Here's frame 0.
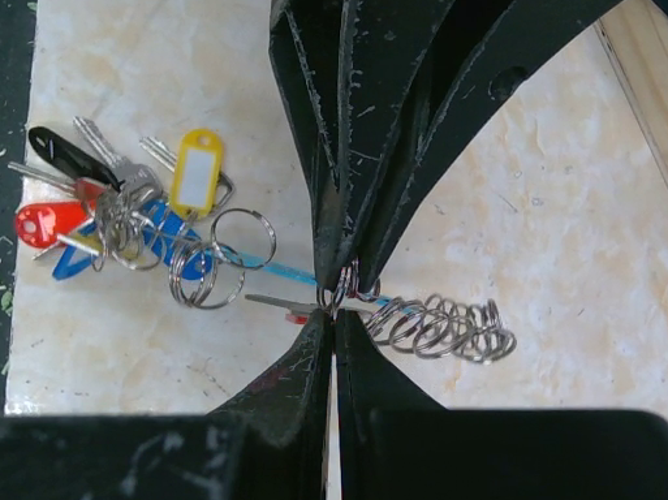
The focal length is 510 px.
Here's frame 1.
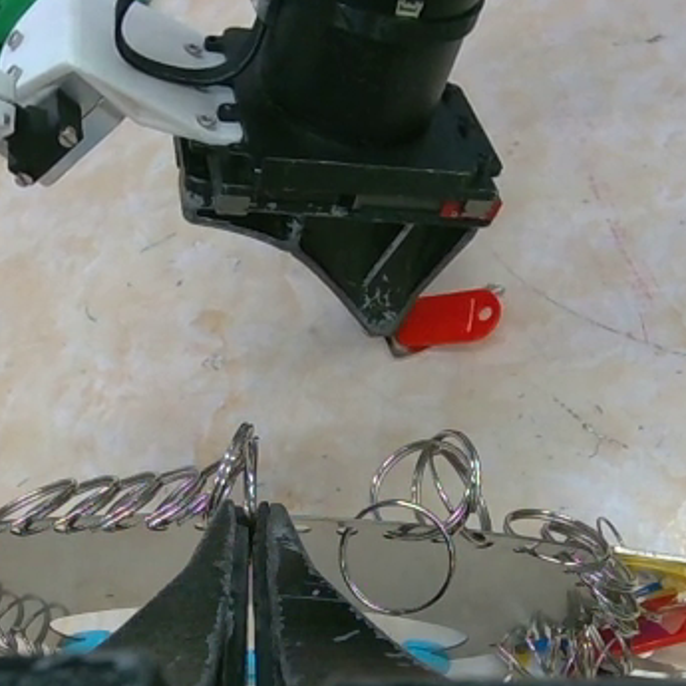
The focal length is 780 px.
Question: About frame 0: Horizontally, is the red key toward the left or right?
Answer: left

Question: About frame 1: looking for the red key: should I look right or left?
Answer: right

